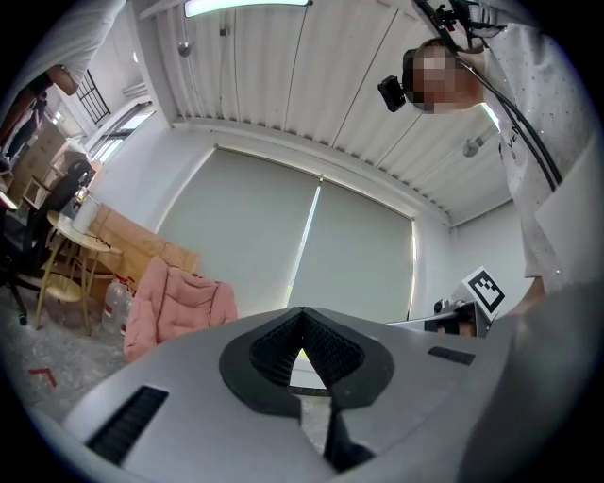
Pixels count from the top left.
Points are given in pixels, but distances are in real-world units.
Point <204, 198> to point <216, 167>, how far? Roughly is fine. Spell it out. two feet
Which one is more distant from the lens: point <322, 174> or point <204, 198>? point <322, 174>
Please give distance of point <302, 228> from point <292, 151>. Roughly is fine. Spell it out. four feet
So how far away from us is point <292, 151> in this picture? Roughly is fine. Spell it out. six feet
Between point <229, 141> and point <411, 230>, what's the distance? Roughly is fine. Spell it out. ten feet
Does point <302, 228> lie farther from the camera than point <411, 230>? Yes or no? no
